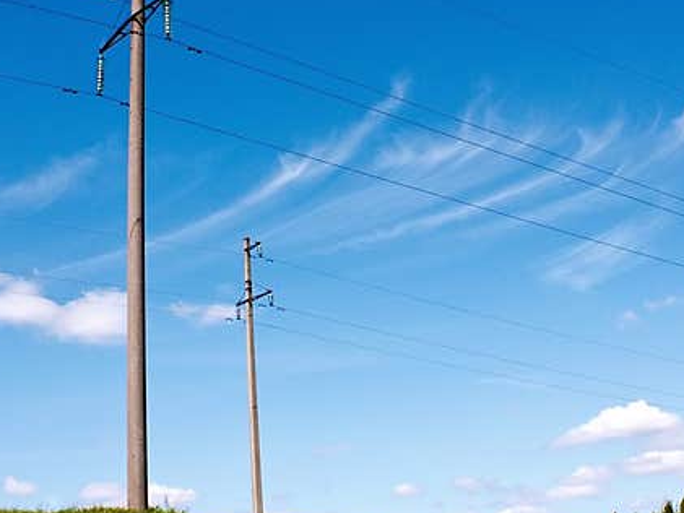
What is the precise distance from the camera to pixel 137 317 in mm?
21756

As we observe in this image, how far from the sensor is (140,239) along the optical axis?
22.5 m

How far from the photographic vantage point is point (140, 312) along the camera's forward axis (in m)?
21.8

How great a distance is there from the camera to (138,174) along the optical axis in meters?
22.9

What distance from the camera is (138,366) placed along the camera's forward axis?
2139 cm
